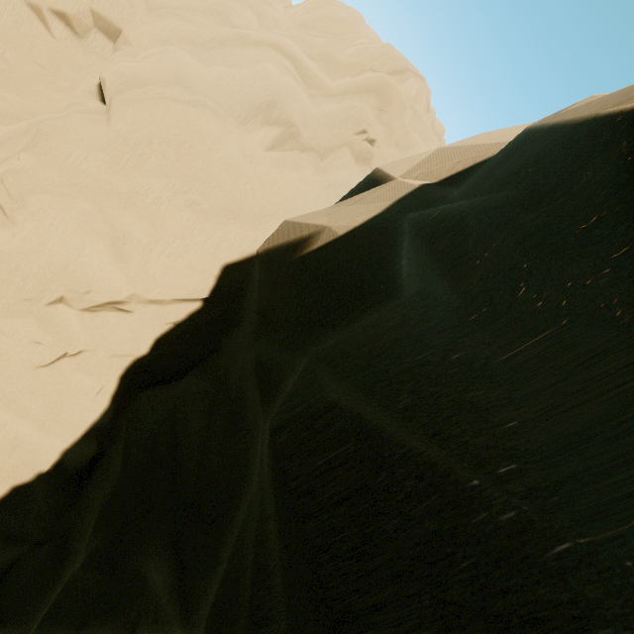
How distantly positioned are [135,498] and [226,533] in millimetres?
2383

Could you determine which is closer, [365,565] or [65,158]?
[365,565]

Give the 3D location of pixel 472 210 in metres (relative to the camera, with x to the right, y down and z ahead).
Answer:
(0.86, -0.59, 1.76)

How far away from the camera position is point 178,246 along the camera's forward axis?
6.86 meters

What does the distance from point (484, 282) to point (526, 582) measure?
3.64ft

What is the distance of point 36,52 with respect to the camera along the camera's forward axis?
7.63 meters

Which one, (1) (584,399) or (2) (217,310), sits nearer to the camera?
(1) (584,399)

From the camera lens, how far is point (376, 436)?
1042 millimetres

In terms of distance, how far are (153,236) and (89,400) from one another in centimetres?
450

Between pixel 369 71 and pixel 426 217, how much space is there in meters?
9.12

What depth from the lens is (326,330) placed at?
3.09m

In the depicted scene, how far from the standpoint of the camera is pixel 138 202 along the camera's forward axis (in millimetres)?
6457

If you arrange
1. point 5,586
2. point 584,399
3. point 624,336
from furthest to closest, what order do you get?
point 5,586, point 624,336, point 584,399

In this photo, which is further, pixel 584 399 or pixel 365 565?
pixel 365 565

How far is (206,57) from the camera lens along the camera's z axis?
7.54 meters

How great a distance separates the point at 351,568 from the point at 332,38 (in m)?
12.5

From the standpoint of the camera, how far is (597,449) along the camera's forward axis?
680 millimetres

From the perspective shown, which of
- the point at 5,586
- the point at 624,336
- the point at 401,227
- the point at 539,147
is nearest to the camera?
the point at 624,336

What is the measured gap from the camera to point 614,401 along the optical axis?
73cm

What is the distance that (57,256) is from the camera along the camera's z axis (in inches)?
245

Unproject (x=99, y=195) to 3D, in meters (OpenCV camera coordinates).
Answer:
(-4.31, -2.41, 6.29)

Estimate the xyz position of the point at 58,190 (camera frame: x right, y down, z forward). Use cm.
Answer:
(-495, -242, 609)

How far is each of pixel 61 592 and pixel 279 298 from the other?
383 centimetres
